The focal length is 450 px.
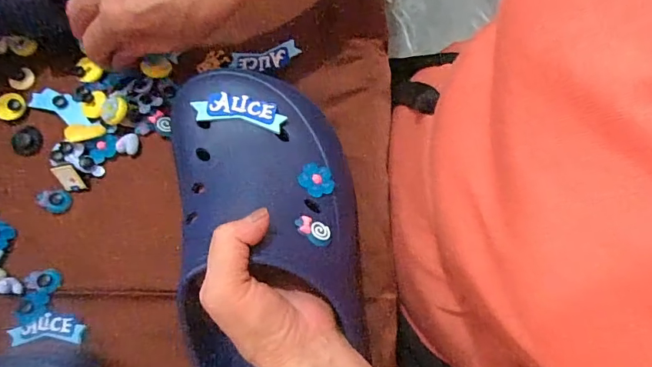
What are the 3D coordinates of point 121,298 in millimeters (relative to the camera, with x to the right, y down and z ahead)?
(-157, 90, 361)

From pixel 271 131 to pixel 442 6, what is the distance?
954mm

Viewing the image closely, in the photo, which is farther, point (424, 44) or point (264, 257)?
point (424, 44)

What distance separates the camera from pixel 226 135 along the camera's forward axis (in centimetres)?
32.3

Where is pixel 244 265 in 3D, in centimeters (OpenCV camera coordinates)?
(-4.3, 4.4, 24.2)

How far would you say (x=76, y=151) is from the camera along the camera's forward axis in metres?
0.40

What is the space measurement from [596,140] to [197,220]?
23.0cm

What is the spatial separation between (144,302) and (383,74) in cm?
27.0

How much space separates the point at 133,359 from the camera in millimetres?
348

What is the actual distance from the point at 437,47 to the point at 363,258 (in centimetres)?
92.1

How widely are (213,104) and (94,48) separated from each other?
0.10 m

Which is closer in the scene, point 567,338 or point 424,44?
point 567,338

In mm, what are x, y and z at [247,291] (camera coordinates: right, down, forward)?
(-41, 57, 239)

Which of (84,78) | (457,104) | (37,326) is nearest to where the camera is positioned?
(457,104)

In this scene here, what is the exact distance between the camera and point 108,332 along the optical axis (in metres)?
0.35

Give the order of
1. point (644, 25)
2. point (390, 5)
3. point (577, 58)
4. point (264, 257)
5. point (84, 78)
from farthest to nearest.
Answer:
point (390, 5) → point (84, 78) → point (264, 257) → point (577, 58) → point (644, 25)

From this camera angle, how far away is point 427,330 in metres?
0.38

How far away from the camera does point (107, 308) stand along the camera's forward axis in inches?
14.13

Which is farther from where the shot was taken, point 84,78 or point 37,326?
point 84,78

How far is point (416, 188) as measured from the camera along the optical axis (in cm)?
35.6

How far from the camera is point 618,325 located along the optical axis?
0.564 ft

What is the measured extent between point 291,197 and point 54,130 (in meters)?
0.24

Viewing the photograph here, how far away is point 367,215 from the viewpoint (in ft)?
1.19
